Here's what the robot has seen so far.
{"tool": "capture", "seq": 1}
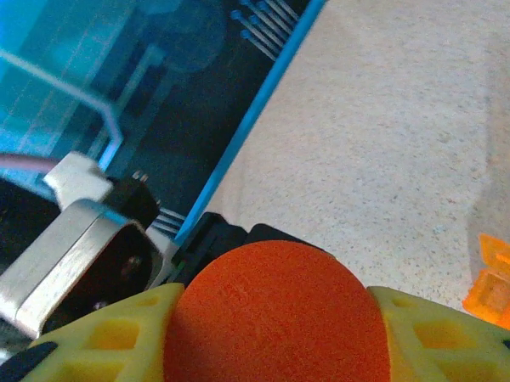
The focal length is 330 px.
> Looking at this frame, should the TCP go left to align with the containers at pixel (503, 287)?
No
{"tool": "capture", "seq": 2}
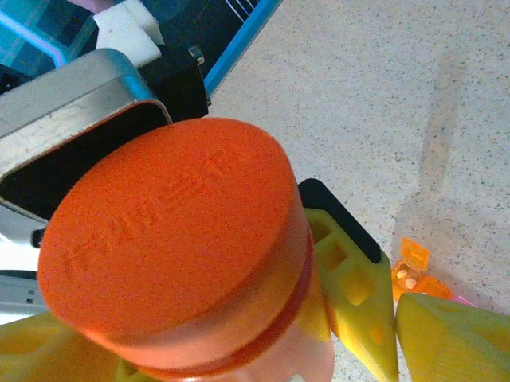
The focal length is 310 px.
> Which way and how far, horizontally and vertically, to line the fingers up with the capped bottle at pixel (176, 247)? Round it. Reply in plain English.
To center the capped bottle at pixel (176, 247) on the tool axis, the gripper moves 1 cm to the left and 4 cm up.
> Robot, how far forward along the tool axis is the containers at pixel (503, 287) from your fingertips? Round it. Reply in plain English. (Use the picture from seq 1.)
The fingertips would come level with the containers at pixel (503, 287) after a forward move of 13 cm.
